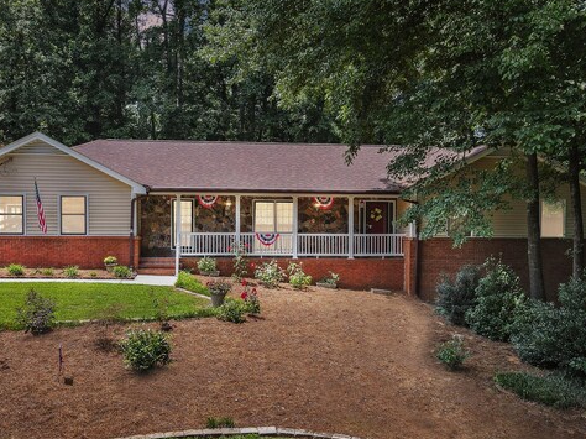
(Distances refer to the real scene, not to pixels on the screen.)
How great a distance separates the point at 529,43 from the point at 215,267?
10605 mm

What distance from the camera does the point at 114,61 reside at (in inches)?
1063

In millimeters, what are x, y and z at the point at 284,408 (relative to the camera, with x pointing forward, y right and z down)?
(6169, -119, 2625)

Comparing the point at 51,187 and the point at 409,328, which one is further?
the point at 51,187

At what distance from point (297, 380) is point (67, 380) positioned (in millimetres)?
3434

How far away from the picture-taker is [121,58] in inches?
1064

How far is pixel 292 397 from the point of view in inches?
256

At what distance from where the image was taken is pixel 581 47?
8605 millimetres

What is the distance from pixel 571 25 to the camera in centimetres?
830

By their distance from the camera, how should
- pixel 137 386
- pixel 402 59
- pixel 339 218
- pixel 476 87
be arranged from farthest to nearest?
pixel 339 218 > pixel 402 59 > pixel 476 87 > pixel 137 386

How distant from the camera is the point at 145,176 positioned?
16.2 meters

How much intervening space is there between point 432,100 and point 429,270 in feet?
20.5

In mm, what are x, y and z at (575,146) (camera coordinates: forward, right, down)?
(10011, 6061, -1567)

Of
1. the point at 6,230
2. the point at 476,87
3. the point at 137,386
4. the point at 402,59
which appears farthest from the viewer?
the point at 6,230

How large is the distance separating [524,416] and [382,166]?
42.7 ft

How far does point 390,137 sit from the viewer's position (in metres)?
12.8

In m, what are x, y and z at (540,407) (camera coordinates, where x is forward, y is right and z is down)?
(6.93, 3.72, 2.83)

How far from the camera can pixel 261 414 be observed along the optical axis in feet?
19.6

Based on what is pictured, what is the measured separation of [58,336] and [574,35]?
1087 cm

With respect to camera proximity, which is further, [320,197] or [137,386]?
[320,197]

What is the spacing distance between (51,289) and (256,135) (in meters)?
21.1

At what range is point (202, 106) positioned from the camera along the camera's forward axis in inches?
1142

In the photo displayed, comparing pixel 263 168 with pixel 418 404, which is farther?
pixel 263 168
